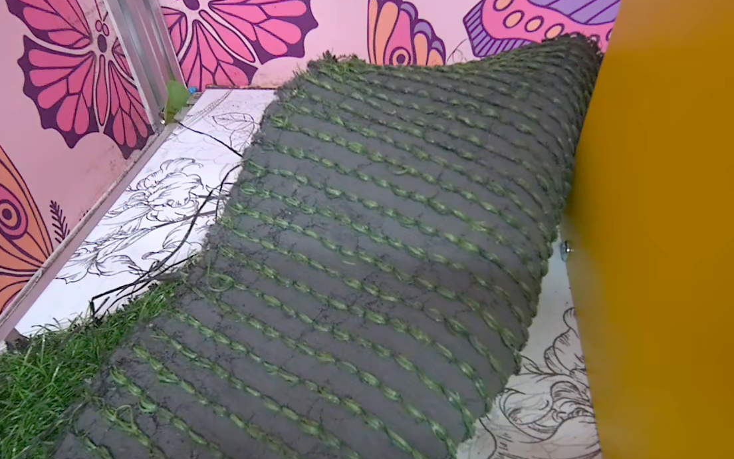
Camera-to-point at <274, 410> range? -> ~5.9 in.
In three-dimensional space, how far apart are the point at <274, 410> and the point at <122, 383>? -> ~2.5 in.
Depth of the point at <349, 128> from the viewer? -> ~8.8 in.
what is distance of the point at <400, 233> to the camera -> ~7.6 in.
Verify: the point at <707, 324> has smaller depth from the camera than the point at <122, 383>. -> Yes.
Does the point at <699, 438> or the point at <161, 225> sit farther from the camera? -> The point at <161, 225>.
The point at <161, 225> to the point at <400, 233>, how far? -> ~7.2 in.
